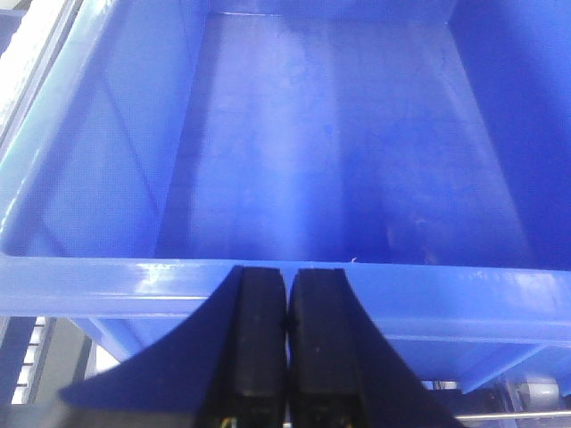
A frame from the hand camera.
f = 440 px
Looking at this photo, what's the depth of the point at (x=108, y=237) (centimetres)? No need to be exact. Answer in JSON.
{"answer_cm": 27}

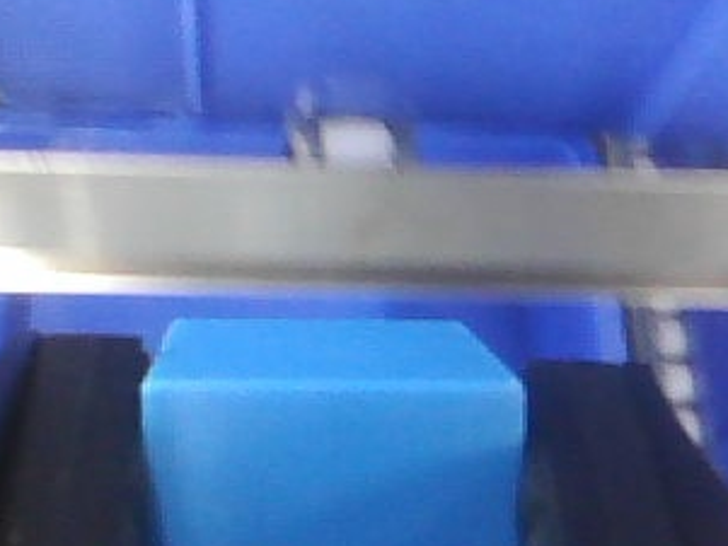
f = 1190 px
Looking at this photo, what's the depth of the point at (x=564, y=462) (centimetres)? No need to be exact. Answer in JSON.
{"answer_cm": 10}

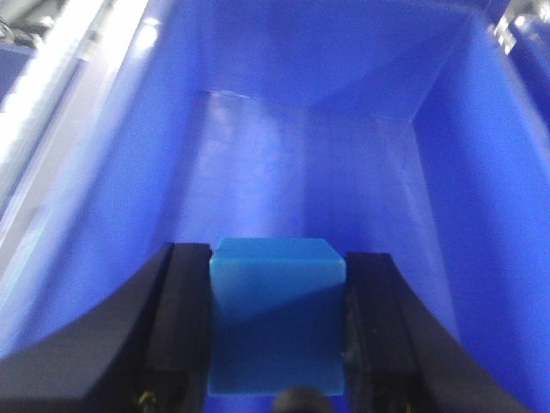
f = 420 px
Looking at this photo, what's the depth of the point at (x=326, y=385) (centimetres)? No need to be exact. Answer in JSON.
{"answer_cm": 11}

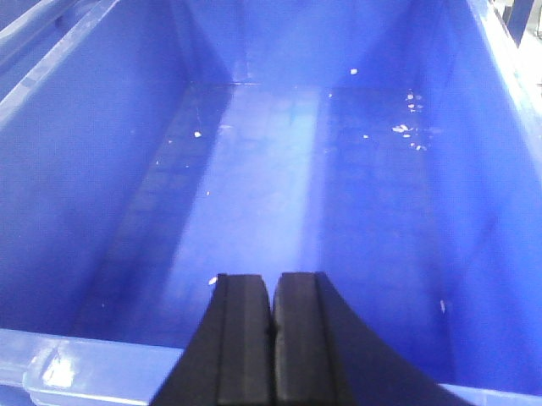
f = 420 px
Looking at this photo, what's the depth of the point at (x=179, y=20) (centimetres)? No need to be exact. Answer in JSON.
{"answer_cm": 54}

